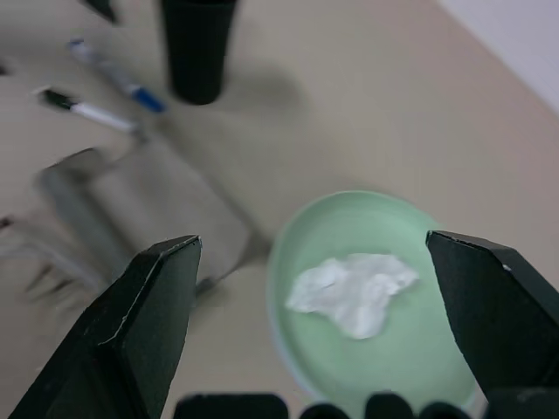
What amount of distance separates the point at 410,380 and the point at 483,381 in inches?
8.32

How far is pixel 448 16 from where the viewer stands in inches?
22.22

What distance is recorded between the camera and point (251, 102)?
37.1 cm

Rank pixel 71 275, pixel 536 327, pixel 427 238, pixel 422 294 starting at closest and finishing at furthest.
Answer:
pixel 536 327 < pixel 427 238 < pixel 71 275 < pixel 422 294

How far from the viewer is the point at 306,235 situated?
299mm

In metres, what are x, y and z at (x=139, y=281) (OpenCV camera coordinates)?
(-0.028, 0.015, 0.071)

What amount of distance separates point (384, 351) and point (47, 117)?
0.354 metres

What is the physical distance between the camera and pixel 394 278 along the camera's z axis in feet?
0.963

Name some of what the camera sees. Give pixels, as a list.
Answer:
- cup (196, 48)

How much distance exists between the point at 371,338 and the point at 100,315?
0.816ft

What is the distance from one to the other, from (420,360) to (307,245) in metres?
0.125

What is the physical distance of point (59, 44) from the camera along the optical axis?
1.150 feet

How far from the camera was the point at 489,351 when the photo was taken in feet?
0.246

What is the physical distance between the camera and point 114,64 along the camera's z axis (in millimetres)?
352

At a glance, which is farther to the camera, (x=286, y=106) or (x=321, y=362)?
(x=286, y=106)

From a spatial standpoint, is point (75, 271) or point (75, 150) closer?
point (75, 271)

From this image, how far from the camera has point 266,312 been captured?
0.852 feet

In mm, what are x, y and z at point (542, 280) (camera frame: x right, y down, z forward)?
(53, 14, 67)
